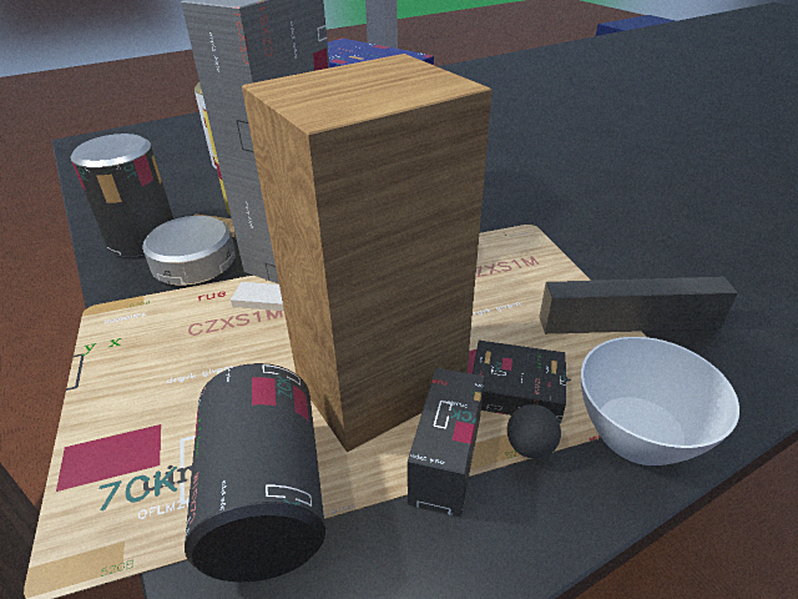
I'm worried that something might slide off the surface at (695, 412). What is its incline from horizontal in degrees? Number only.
62
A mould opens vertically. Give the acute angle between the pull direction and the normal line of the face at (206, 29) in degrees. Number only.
90
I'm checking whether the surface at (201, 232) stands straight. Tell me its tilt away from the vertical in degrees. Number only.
90
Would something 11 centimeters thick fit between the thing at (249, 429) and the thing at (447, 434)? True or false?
false
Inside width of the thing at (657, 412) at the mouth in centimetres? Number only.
10
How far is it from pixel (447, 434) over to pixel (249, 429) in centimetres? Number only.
12
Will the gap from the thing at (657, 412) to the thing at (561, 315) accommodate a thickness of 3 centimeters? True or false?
true
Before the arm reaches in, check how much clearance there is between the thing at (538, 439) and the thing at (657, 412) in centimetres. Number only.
2
